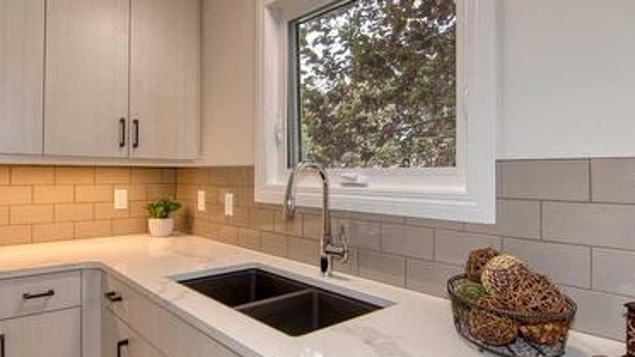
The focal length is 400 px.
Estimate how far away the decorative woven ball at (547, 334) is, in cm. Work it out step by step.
Endpoints: (521, 332), (568, 328)
Actual size ≈ 8.7 cm
Apparent size = √((568 - 521)² + (332 - 328)²) = 47 px
Depth = focal length · actual size / apparent size = 400 · 8.7 / 47 = 74.0 cm
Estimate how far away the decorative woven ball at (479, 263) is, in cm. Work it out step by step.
Endpoints: (493, 247), (470, 280)
Actual size ≈ 9.2 cm
Apparent size = √((493 - 470)² + (280 - 247)²) = 40 px
Depth = focal length · actual size / apparent size = 400 · 9.2 / 40 = 92.0 cm
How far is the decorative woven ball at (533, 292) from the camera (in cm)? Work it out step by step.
Endpoints: (500, 296), (565, 297)
Actual size ≈ 12.2 cm
Apparent size = √((565 - 500)² + (297 - 296)²) = 65 px
Depth = focal length · actual size / apparent size = 400 · 12.2 / 65 = 75.1 cm
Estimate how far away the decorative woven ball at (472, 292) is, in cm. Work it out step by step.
Endpoints: (455, 287), (485, 295)
Actual size ≈ 6.5 cm
Apparent size = √((485 - 455)² + (295 - 287)²) = 31 px
Depth = focal length · actual size / apparent size = 400 · 6.5 / 31 = 83.9 cm
